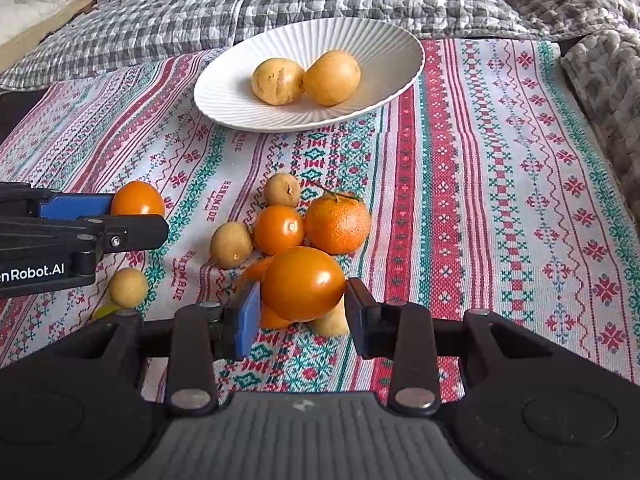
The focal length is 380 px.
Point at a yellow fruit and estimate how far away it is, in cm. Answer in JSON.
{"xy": [331, 79], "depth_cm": 30.4}
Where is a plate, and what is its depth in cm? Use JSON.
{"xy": [388, 53], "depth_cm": 33.4}
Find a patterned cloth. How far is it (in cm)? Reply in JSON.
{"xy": [482, 176], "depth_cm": 23.7}
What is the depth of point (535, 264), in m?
0.181
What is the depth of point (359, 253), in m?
0.219
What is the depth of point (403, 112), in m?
0.307
